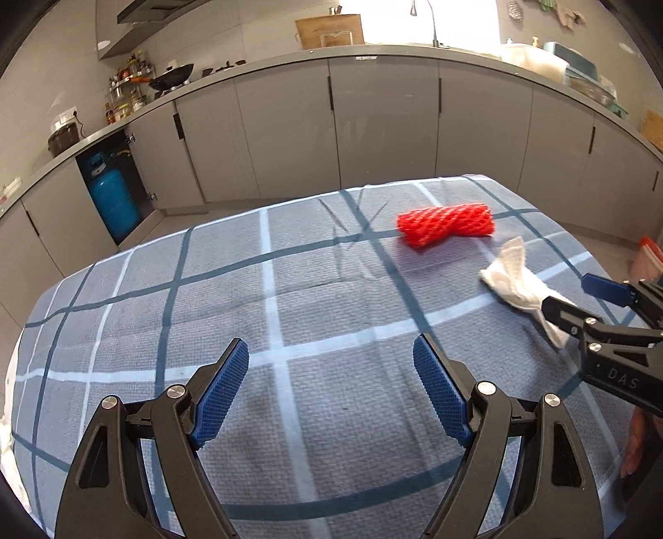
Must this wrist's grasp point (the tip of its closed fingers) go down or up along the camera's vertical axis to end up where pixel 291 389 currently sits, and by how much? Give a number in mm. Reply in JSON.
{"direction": "down", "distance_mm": 38}

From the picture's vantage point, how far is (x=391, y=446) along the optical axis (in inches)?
4.59

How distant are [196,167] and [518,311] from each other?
1477 mm

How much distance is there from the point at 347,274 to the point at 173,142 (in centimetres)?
141.7

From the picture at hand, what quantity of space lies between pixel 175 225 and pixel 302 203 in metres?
1.444

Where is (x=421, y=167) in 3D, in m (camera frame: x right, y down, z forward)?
(0.397, -0.448, 0.983)

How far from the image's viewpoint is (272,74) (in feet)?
2.651

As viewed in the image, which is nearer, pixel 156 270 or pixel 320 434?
pixel 320 434

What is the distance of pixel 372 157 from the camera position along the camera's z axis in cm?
100.8

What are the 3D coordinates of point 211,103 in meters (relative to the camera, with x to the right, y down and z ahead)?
(-0.548, -0.791, 0.924)

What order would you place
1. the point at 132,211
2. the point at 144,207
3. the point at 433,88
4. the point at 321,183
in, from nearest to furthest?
1. the point at 433,88
2. the point at 321,183
3. the point at 132,211
4. the point at 144,207

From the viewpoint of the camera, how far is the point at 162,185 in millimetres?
1299

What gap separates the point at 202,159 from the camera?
3.775 ft

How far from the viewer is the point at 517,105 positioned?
2.133ft

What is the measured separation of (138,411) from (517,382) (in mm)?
210

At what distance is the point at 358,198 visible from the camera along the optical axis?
303mm

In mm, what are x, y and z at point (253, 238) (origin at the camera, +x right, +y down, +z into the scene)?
(-81, -36, 267)

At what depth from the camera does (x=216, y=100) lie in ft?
2.989

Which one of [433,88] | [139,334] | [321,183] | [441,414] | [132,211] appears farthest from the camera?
[132,211]

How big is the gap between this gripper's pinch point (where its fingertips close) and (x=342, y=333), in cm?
4.6

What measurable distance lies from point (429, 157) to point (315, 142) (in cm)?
48.7

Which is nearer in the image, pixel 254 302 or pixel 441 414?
pixel 441 414

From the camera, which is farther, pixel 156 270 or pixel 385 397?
pixel 156 270

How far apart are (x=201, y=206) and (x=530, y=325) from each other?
159.3 cm

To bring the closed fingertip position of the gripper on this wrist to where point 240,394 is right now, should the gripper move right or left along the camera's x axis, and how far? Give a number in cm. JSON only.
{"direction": "left", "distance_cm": 5.7}

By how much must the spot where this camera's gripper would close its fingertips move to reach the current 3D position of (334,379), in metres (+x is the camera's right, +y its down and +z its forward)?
(0.004, 0.032, 0.020)

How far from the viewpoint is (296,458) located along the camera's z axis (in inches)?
4.53
